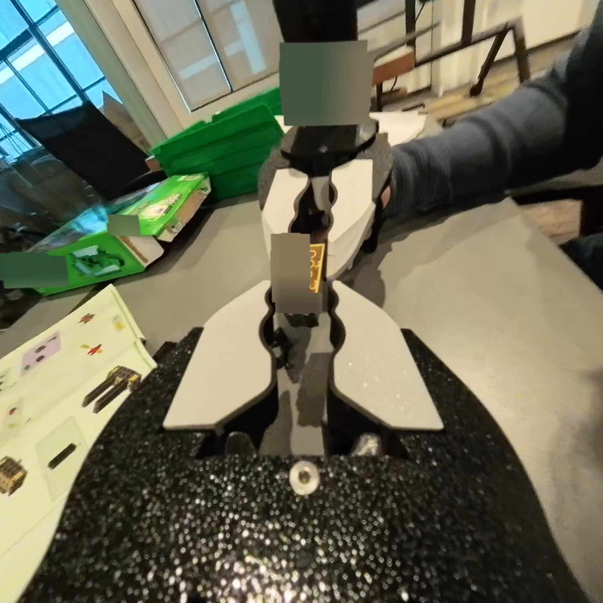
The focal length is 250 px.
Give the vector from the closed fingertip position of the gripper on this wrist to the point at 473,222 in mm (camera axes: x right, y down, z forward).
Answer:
(166, -67, 100)

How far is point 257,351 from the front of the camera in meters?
0.084

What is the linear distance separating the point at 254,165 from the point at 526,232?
0.427 m

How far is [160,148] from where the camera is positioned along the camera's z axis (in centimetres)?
49.2

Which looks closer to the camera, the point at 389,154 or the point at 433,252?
the point at 389,154

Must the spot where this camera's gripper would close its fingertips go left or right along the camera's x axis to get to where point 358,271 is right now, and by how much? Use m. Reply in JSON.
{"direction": "right", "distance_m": 0.056}

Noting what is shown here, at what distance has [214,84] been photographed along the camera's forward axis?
3421 mm

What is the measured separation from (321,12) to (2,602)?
0.384 meters

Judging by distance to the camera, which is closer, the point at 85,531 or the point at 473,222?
the point at 85,531

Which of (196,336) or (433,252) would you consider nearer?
(196,336)

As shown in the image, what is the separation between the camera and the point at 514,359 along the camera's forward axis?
5.92 inches

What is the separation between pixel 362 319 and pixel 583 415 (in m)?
0.126

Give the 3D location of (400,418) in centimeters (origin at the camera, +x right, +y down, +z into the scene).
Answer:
(2.5, 3.0, 6.5)

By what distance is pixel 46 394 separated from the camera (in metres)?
0.271

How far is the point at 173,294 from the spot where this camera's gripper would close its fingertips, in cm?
26.0

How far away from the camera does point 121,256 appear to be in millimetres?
398

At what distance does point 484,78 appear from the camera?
98.24 inches

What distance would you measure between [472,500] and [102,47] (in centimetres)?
479.9

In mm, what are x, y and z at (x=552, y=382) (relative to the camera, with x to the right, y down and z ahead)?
(136, 43, 137)

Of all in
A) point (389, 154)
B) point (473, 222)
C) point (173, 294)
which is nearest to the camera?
point (389, 154)

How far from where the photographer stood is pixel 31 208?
2817 mm

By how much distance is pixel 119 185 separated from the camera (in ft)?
3.694

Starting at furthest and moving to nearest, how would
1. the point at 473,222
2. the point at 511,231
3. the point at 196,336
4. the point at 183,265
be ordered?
the point at 183,265, the point at 473,222, the point at 511,231, the point at 196,336

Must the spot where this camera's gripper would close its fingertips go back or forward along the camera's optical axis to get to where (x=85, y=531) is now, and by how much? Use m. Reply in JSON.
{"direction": "back", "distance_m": 0.098}

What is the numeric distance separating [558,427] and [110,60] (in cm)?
479.3

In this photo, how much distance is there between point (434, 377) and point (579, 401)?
0.116 m

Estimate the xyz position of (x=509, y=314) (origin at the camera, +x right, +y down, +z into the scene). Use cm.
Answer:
(14.0, 0.9, 17.0)
